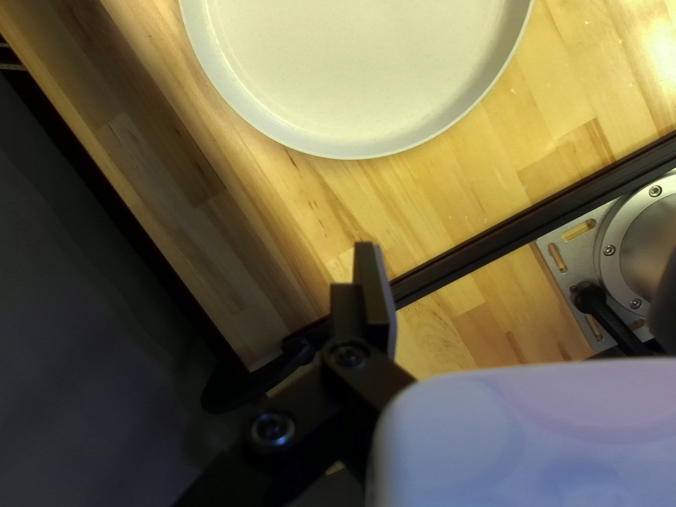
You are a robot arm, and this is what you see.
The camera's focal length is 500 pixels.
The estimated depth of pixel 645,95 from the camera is 39.2 cm.
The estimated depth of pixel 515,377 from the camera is 7.8 cm.
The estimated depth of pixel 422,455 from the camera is 6.7 cm.
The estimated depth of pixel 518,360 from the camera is 46.4 cm.
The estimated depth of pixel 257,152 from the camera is 41.0 cm.
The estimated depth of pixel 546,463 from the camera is 6.5 cm.
